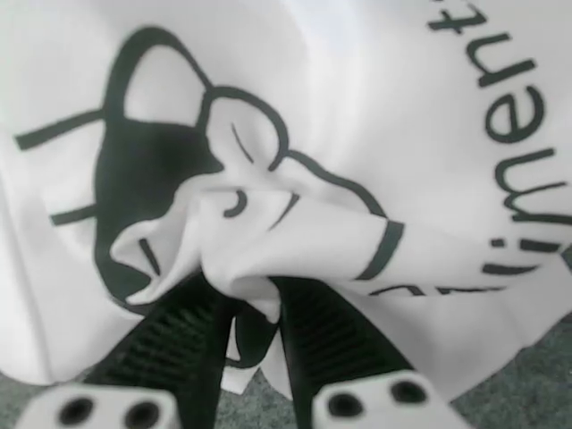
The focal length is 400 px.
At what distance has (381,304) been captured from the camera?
0.410ft

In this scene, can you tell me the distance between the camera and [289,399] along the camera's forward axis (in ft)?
0.44

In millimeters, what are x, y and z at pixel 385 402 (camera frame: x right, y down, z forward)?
(19, 35, 73)

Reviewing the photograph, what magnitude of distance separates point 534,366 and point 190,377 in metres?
0.12

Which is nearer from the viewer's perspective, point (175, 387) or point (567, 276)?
point (175, 387)

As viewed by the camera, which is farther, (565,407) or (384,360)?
(565,407)

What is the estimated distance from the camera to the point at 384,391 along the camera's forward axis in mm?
75

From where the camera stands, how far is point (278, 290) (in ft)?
0.36

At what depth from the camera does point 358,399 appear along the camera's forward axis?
7.4 cm

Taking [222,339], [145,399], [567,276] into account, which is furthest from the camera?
[567,276]

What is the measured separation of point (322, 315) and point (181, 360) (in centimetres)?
3.4

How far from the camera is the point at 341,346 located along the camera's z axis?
89 millimetres

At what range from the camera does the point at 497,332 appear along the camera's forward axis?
0.13 meters

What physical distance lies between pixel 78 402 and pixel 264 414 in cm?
7.8

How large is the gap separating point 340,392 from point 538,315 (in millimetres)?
86

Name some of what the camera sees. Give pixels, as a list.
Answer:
- white shirt (313, 134)

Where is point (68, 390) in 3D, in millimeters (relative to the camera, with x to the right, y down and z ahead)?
(-39, 34, 76)

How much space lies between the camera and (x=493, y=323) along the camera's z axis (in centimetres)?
12.7
